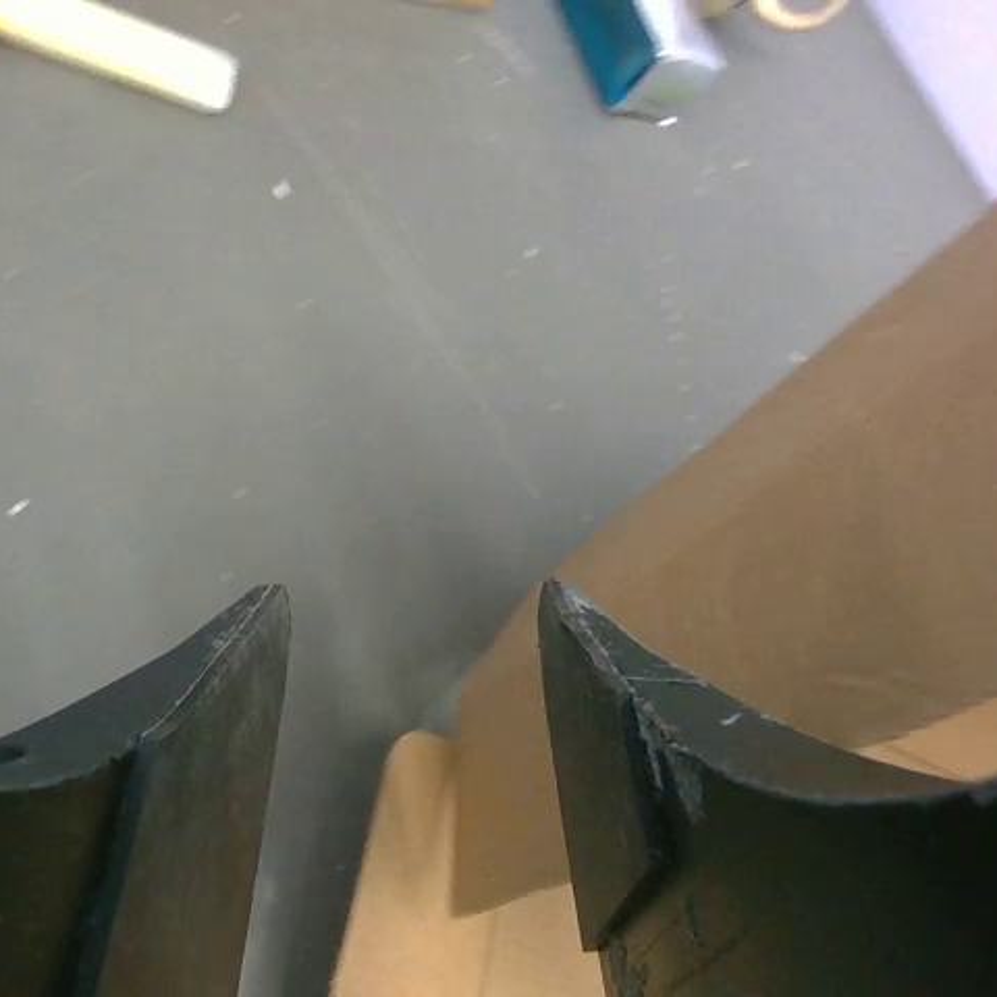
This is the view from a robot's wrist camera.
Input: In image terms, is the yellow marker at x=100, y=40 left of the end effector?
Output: Yep
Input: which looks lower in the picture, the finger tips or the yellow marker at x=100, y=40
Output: The finger tips
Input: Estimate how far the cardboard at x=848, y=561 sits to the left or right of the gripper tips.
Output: Right 7.8 centimeters
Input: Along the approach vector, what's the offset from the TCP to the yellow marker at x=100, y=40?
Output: 22.6 centimeters
